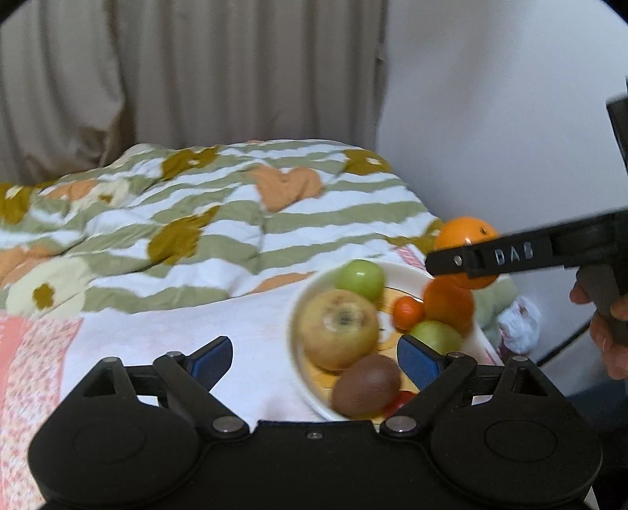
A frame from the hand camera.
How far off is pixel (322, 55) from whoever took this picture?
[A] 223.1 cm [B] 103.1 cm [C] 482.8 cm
B
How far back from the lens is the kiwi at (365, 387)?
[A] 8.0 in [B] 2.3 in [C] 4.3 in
A
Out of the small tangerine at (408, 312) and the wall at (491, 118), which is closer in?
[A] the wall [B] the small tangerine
B
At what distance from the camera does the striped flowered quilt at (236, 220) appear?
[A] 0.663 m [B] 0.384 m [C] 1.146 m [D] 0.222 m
A
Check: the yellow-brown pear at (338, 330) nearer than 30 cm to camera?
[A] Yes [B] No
A
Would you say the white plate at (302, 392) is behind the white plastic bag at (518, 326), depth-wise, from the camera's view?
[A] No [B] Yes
A
